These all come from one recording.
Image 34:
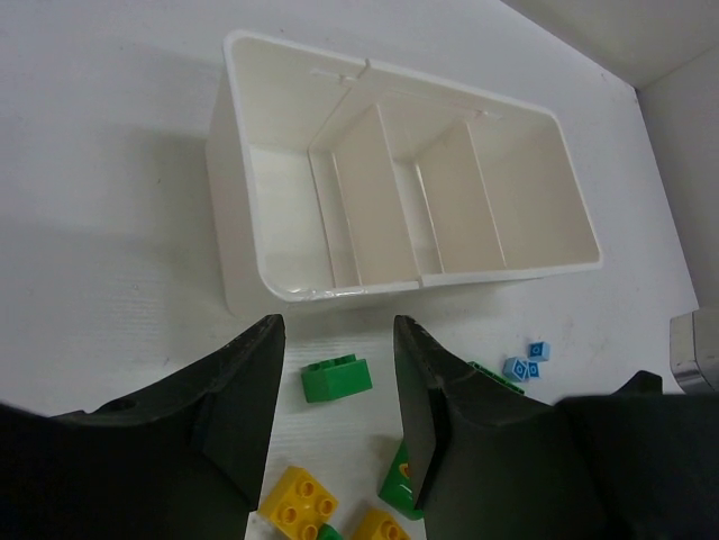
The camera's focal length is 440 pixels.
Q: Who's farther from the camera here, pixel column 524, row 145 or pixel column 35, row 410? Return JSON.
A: {"result": "pixel column 524, row 145"}
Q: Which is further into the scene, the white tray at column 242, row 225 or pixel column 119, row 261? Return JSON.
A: {"result": "pixel column 119, row 261"}
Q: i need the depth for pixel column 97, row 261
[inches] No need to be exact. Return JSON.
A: {"result_in": 9}
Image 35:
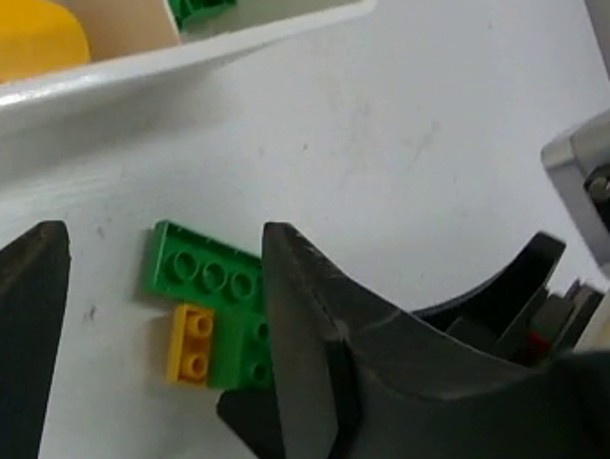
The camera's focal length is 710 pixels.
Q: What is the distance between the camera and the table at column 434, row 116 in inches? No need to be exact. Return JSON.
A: {"result_in": 19}
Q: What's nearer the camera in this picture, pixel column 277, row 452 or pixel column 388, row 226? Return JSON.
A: {"result": "pixel column 277, row 452"}
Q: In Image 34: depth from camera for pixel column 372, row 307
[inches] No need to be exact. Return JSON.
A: {"result_in": 13}
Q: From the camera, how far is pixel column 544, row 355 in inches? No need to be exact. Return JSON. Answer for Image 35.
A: {"result_in": 8}
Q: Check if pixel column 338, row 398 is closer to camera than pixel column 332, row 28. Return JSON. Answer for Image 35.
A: {"result": true}
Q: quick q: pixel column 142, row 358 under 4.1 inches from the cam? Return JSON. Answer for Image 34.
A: {"result": false}
